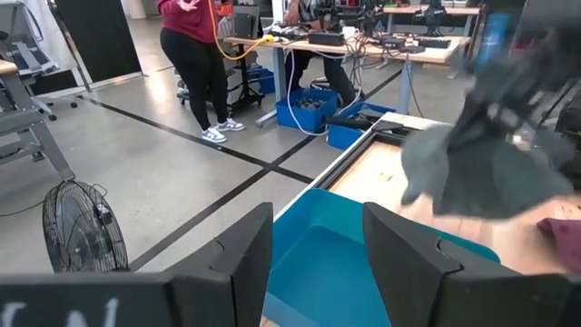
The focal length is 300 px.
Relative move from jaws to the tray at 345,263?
62 mm to the right / 211 mm down / 241 mm forward
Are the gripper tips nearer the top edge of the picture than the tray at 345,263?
yes
